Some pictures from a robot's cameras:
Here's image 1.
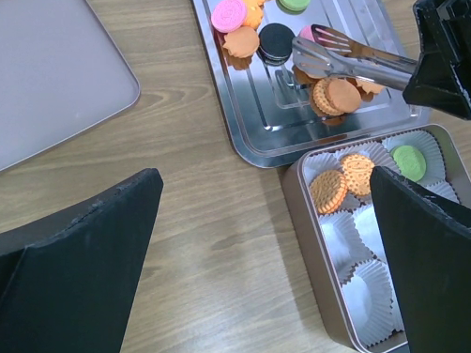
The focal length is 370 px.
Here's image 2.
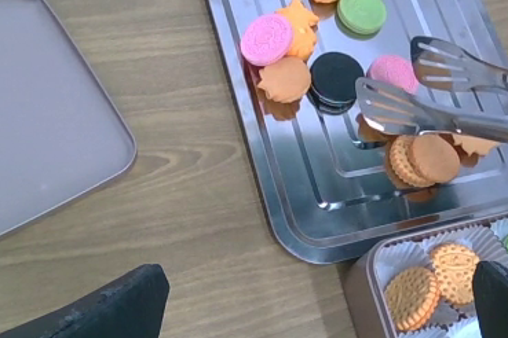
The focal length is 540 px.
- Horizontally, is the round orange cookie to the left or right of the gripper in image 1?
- Right.
